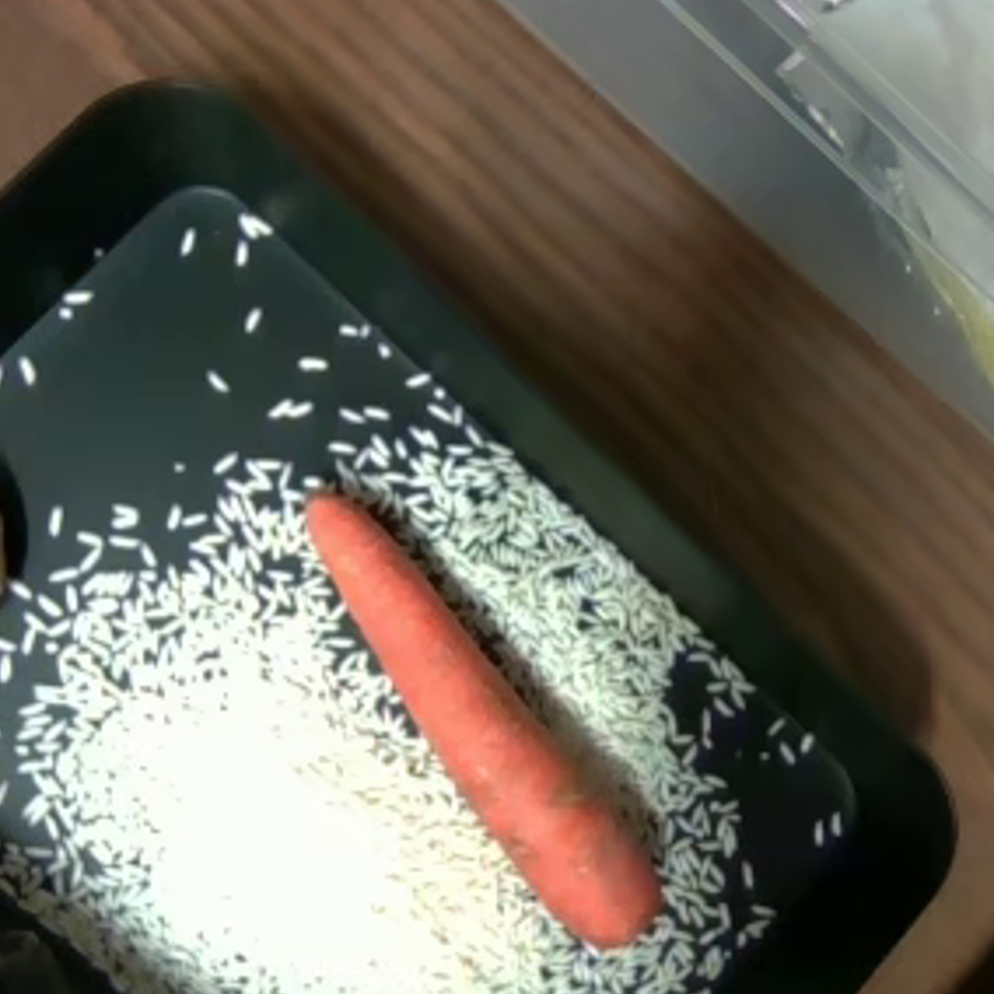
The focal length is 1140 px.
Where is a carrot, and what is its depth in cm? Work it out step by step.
Position in the image: (551, 824)
Edges: (308, 503), (635, 932)
Apparent size = sqrt((635 - 308)**2 + (932 - 503)**2) = 539 px
Physical size ~ 13.4 cm
Depth = focal length * physical size / apparent size = 1140 * 13.4 / 539 = 28.3 cm
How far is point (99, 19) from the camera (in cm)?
28.7
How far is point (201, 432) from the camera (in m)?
0.289
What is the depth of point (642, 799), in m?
0.311
